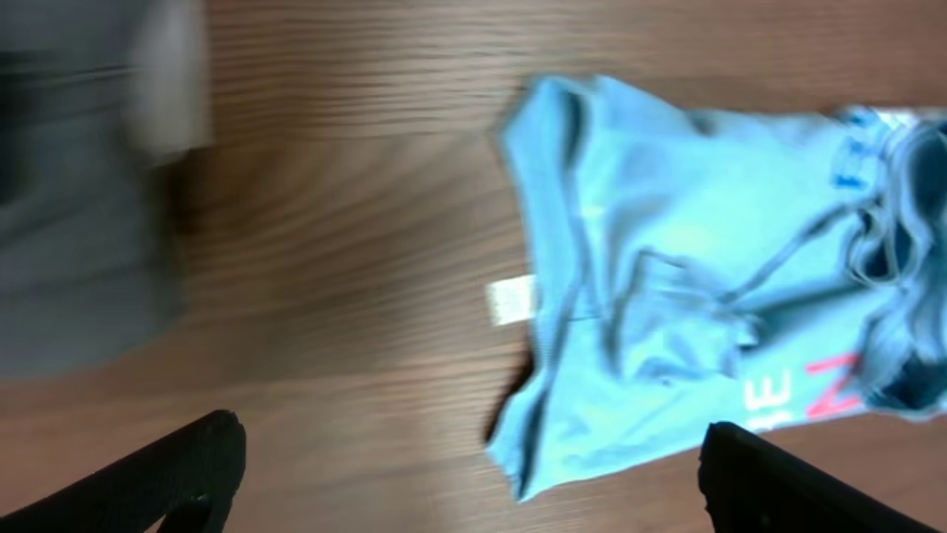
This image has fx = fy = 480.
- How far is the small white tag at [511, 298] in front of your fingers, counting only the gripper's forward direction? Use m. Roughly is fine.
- 0.16 m
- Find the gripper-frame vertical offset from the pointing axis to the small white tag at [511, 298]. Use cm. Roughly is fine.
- down by 6 cm
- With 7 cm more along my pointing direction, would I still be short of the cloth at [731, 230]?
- yep
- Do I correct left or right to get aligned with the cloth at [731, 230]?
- right
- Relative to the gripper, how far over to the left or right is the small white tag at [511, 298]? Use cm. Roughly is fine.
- right by 2 cm
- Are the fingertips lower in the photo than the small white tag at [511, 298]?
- yep
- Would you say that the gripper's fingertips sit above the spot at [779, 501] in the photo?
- yep
